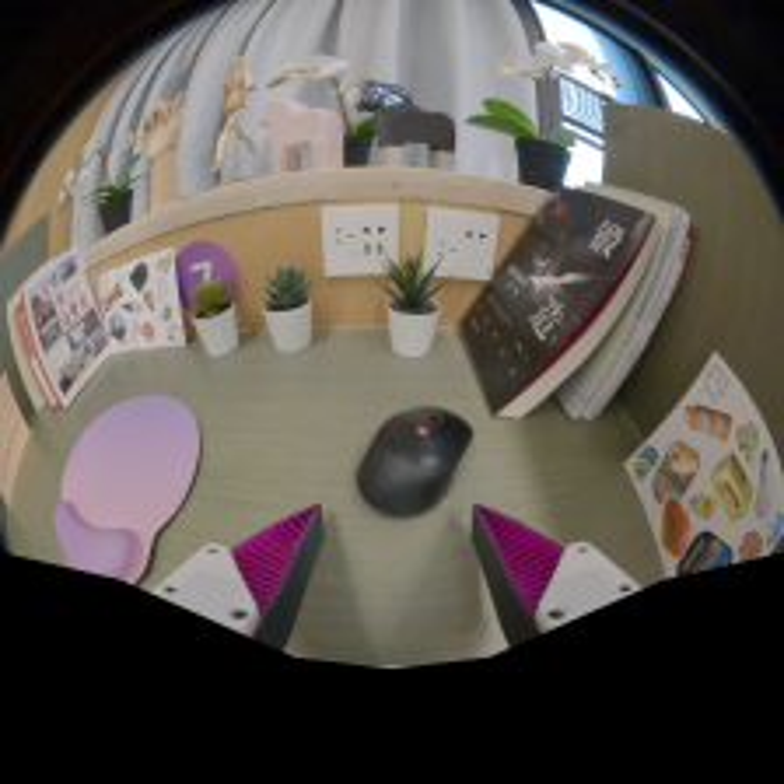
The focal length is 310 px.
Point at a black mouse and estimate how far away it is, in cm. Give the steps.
Position in the image: (411, 460)
Opposite edges: (376, 442), (448, 478)
Apparent span = √((448 - 376)² + (478 - 442)²) = 80 px
Physical span ≈ 5.5 cm
Depth = focal length · physical span / apparent span = 310 · 5.5 / 80 = 21.3 cm
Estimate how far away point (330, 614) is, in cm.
14.6
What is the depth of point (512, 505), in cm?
20.8
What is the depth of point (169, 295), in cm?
33.8
